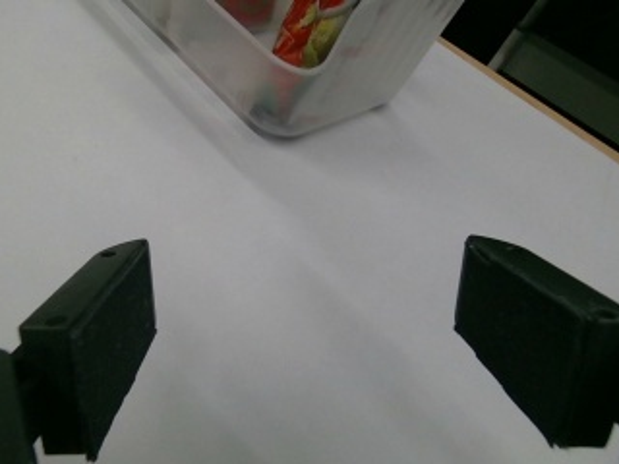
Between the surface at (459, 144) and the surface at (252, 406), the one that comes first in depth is the surface at (252, 406).
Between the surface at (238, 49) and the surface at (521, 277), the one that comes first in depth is the surface at (521, 277).
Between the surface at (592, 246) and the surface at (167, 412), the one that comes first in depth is the surface at (167, 412).
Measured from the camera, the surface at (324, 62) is 0.21 m away.
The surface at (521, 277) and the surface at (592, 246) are 0.25 m apart.
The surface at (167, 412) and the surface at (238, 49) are 0.18 m apart.
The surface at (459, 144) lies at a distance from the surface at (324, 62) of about 0.15 m.
